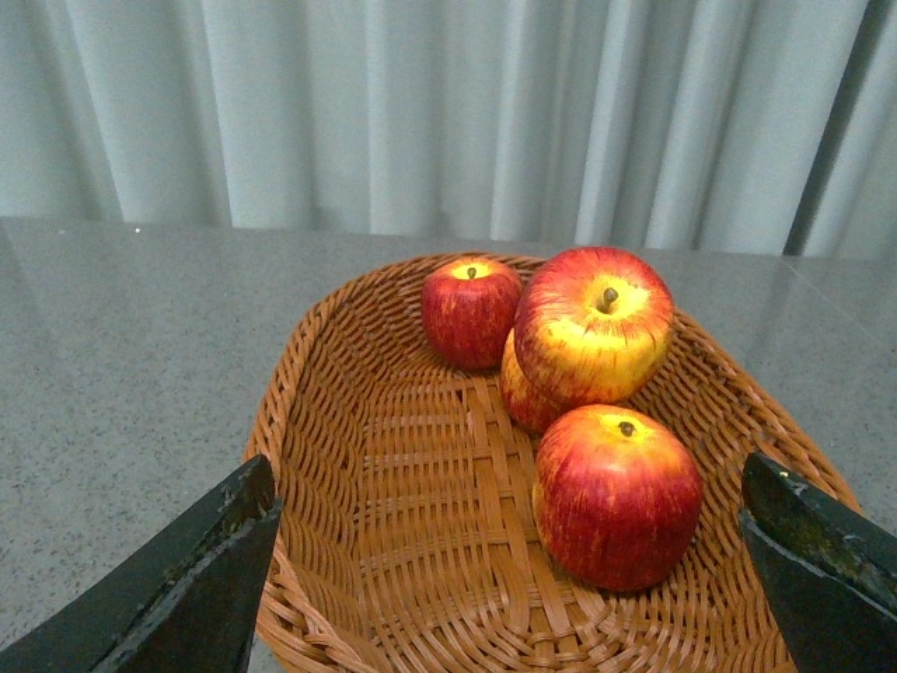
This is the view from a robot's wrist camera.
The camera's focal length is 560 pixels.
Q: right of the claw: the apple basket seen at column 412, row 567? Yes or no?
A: no
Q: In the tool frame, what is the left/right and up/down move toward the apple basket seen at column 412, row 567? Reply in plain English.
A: In gripper coordinates, pointing the fingers straight at the apple basket seen at column 412, row 567 calls for a shift of 1.0 in left and 5.4 in down.
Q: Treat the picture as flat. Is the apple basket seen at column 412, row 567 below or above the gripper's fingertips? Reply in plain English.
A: In the picture, the apple basket seen at column 412, row 567 is below the gripper's fingertips.
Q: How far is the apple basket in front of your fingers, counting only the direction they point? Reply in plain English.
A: The approach depth from the fingertips to the apple basket is about 3.4 in.
